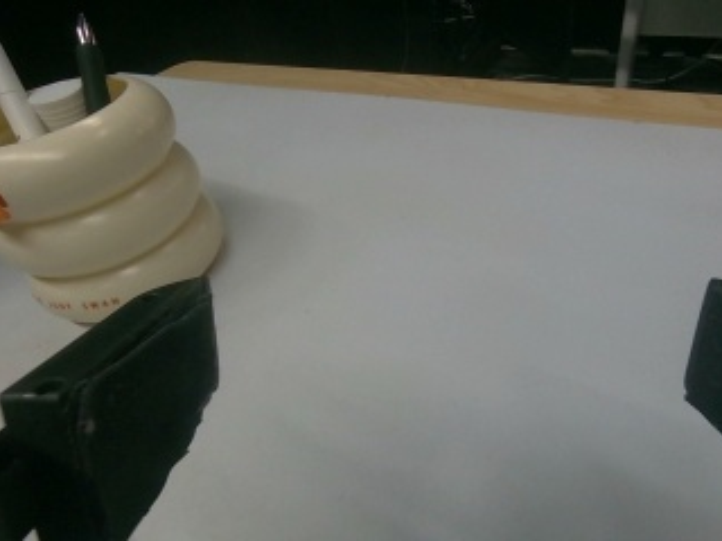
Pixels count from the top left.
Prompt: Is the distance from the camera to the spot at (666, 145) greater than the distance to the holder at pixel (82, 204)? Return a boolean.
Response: True

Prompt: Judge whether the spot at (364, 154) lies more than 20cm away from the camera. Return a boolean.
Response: True

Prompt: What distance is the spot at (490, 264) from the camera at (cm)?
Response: About 24.2cm

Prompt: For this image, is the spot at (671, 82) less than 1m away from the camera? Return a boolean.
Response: False

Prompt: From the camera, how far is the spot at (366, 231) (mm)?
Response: About 284mm

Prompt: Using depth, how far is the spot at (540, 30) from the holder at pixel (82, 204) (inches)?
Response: About 71.3in

